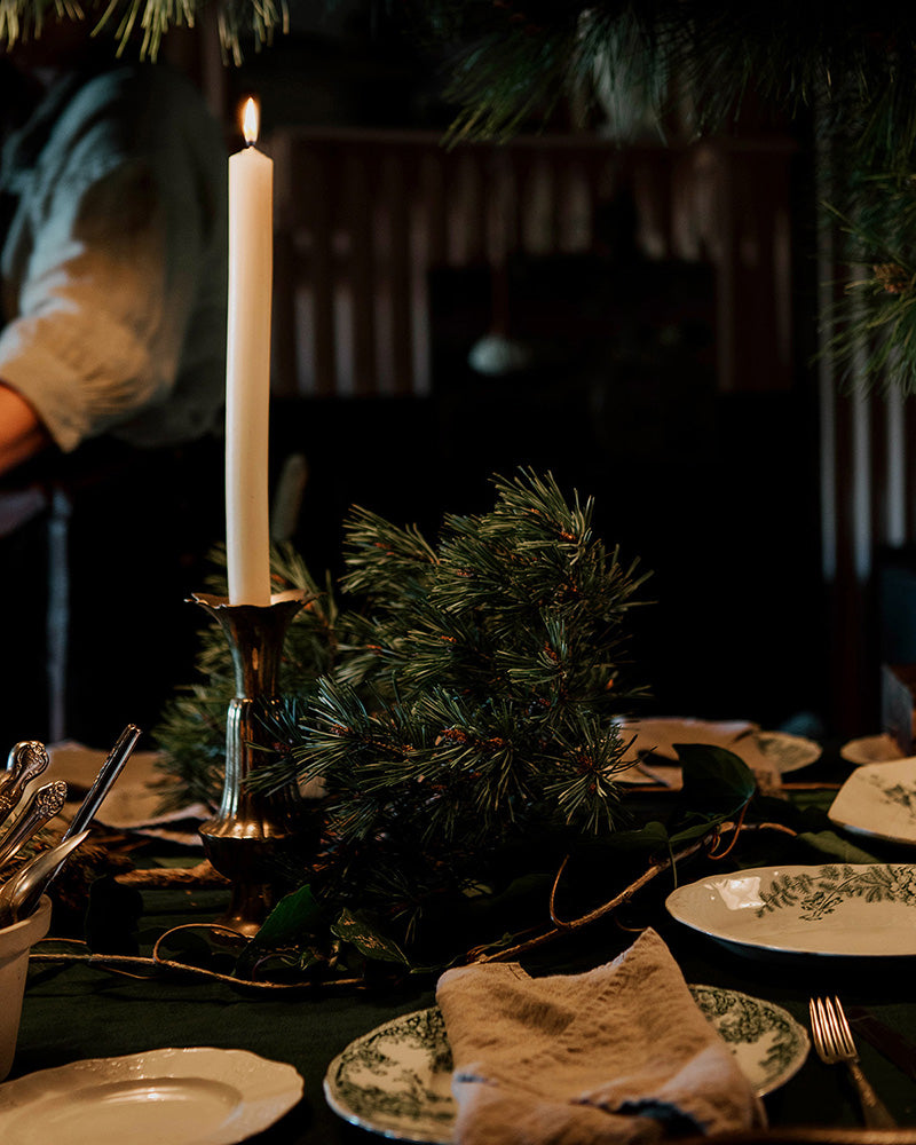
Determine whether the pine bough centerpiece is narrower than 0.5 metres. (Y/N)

Y.

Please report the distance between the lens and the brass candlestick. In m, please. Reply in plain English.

In this image, the depth of the brass candlestick is roughly 0.982 metres.

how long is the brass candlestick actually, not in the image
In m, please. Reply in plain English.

Tip to tip, the brass candlestick measures about 0.182 metres.

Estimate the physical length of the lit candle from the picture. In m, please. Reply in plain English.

The physical length of the lit candle comes to roughly 0.275 metres.

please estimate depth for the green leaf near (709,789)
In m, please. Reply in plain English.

The estimated depth of the green leaf near (709,789) from the camera is 1.070 metres.

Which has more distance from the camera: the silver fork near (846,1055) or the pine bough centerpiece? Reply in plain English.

Out of the pine bough centerpiece and the silver fork near (846,1055), the one further from the camera is the pine bough centerpiece.

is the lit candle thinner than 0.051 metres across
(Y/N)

Y.

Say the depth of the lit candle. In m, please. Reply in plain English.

The z-distance from the camera to the lit candle is 0.965 metres.

